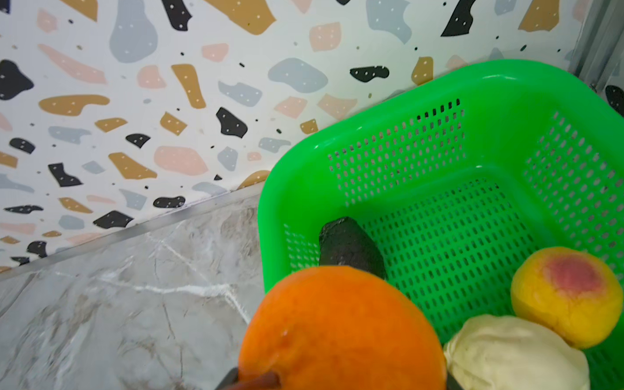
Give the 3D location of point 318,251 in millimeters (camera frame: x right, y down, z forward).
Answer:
(7, 51, 281)

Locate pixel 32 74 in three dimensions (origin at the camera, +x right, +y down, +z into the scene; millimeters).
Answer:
(-259, -104, 309)

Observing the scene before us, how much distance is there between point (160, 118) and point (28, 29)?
4.48 inches

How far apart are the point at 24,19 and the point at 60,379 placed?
362 mm

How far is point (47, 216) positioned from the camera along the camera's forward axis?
46.5cm

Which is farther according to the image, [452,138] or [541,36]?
[541,36]

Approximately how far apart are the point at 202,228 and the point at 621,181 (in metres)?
0.422

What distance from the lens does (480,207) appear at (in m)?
0.276

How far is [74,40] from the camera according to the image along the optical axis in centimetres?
28.8

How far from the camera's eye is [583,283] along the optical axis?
0.170m

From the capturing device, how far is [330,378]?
7.0 centimetres

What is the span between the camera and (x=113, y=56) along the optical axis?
0.300m

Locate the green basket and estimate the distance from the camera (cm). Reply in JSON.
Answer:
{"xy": [402, 152], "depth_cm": 28.4}

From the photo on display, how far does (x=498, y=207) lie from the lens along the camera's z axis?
10.59 inches

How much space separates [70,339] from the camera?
39.8 cm

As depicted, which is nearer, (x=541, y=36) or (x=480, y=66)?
(x=480, y=66)

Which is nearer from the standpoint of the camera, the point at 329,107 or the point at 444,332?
the point at 444,332

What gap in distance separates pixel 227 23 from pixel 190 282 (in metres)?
0.270
